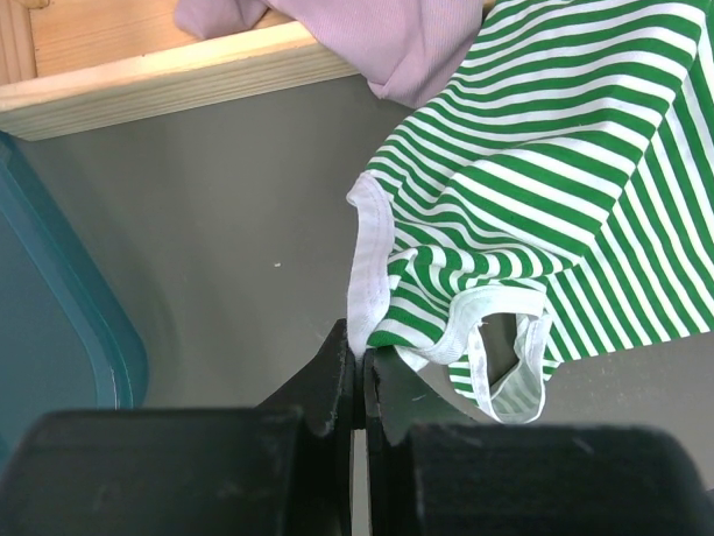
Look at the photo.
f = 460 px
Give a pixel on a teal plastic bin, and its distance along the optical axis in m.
<49, 318>, 0.330 m
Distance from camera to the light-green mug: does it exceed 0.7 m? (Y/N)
not in frame
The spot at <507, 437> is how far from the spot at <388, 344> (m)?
0.085 m
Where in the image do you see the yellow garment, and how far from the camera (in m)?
not visible
